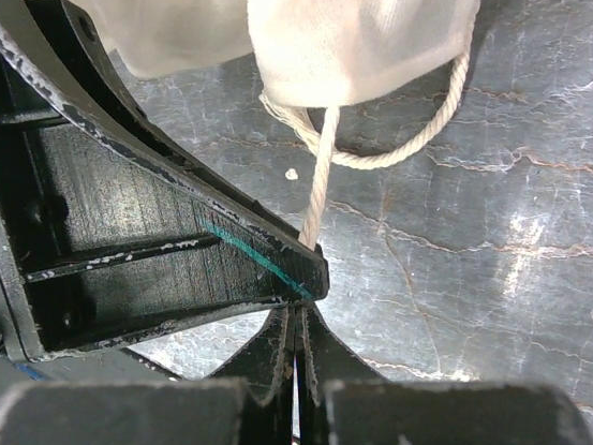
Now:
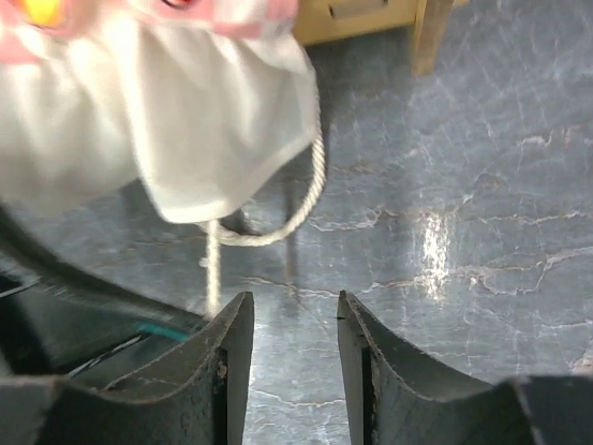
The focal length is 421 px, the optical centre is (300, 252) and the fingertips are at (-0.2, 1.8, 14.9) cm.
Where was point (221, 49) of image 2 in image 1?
out of view
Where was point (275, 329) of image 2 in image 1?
[351, 268]
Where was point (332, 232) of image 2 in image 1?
[451, 169]
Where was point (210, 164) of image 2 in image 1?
[335, 31]
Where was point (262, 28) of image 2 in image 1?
out of view
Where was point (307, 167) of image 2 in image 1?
[442, 83]
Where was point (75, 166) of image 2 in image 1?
[188, 6]
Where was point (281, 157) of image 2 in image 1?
[418, 64]
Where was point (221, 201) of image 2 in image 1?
[339, 82]
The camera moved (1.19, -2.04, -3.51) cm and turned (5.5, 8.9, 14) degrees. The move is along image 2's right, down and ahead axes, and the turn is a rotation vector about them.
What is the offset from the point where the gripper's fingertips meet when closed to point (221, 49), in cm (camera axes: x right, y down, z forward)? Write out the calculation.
In image 1: out of view, so can't triangulate
Estimated depth ≈ 13.8 cm
Right of the camera = (x - centre x) * depth / focal length = (221 - 300) * 13.8 / 421 = -2.6 cm
Down from the camera = (y - centre y) * depth / focal length = (49 - 252) * 13.8 / 421 = -6.7 cm
Offset = (right, down, depth) - fingertips = (-2.6, -6.7, 13.8) - (-0.2, 1.8, 14.9) = (-2.4, -8.5, -1.1) cm
If I closed now, would that point be between the fingertips? no
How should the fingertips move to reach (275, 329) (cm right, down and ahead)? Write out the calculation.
In image 1: (351, 268)
Lens distortion: small
Corrected for the turn = (351, 268) rotated by (-5.5, -8.9, -14) degrees = (293, 303)
Parallax in y = 303 - 329 = -26 px
Pixels from centre = 303 - 252 = 51 px
Depth = (focal length * move down - pixels from centre * move ahead) / parallax = (421 * (-2.04) - 51 * (-3.51)) / (-26) = (-858.84 - (-179.01)) / (-26) = -679.83 / (-26) = 26.1 cm
Right of the camera = (x - centre x) * depth / focal length = (275 - 300) * 26.1 / 421 = -1.5 cm
Down from the camera = (y - centre y) * depth / focal length = (329 - 252) * 26.1 / 421 = 4.8 cm
Offset = (right, down, depth) - fingertips = (-1.5, 4.8, 26.1) - (-0.2, 1.8, 14.9) = (-1.3, 3.0, 11.2) cm
If I closed now, would that point be between the fingertips? no
